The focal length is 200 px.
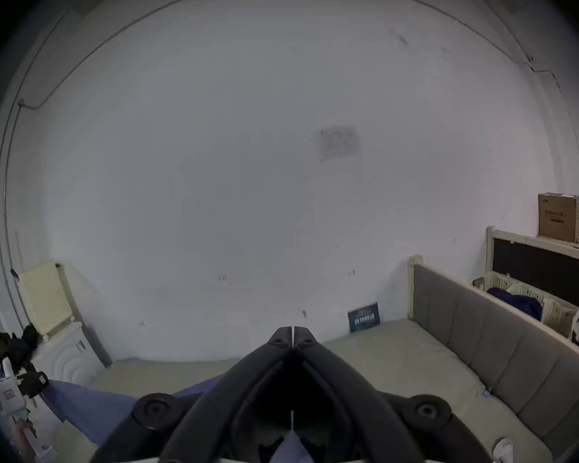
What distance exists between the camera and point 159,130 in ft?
2.638

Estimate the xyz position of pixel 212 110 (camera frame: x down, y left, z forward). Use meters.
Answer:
(-0.597, 0.378, 0.814)

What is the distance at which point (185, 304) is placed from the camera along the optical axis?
893 mm

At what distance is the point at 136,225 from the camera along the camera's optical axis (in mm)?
844

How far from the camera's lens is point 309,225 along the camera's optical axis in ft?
2.922

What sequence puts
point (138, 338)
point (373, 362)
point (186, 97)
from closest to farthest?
point (373, 362)
point (186, 97)
point (138, 338)

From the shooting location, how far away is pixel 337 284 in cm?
92.3

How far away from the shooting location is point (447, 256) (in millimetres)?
945

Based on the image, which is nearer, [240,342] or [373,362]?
[373,362]

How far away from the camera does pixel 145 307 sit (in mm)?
885

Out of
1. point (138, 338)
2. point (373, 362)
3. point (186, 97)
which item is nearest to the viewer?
point (373, 362)

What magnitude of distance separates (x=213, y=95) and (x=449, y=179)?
137.8 centimetres

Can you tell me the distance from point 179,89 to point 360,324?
162.2 centimetres

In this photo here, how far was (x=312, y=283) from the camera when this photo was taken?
916mm

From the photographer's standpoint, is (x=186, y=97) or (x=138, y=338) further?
(x=138, y=338)

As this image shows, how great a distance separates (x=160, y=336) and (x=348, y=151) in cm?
143.9

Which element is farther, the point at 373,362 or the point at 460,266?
the point at 460,266

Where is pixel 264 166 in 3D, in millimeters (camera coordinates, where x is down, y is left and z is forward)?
(-292, 110, 856)

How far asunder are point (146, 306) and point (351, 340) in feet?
3.770

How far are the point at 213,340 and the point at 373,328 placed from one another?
87.3cm

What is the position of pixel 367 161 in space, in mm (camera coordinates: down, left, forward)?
(-344, -374, 874)

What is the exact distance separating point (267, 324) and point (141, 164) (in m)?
1.066

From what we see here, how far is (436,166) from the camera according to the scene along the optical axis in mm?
886
